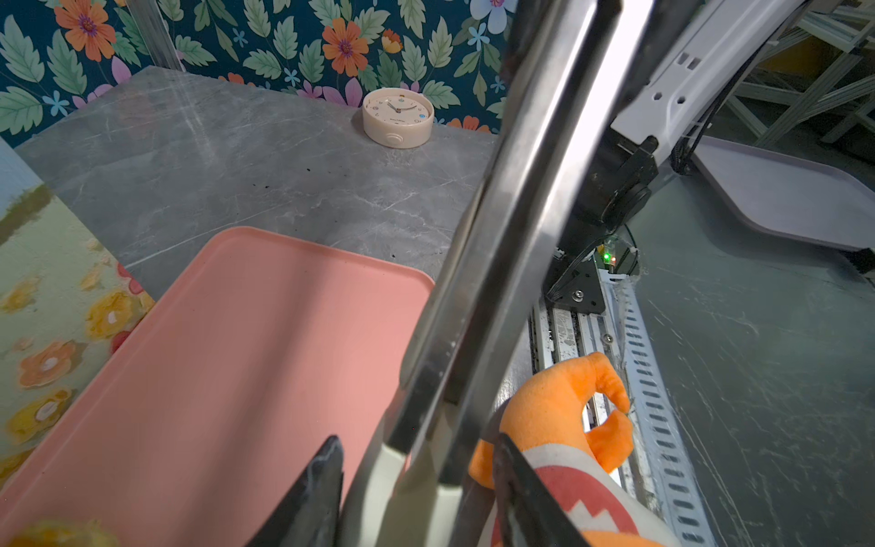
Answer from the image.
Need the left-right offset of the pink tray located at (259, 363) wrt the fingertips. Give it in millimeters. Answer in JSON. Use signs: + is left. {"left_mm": 147}
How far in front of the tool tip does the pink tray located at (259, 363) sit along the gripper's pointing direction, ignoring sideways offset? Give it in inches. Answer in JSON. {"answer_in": 6.4}
